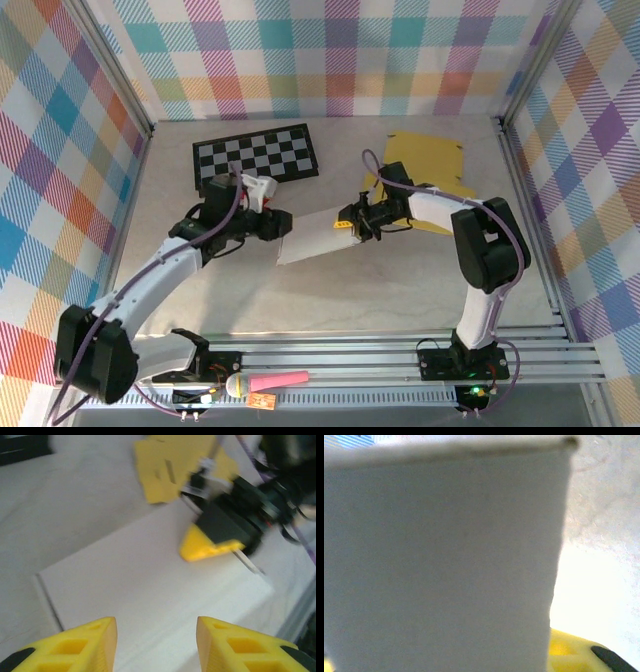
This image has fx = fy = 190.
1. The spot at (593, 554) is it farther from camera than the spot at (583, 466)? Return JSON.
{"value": true}
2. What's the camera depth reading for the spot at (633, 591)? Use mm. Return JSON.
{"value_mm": 113}
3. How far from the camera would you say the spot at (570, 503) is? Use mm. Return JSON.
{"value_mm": 112}
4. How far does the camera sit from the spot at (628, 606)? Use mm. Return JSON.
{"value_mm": 124}
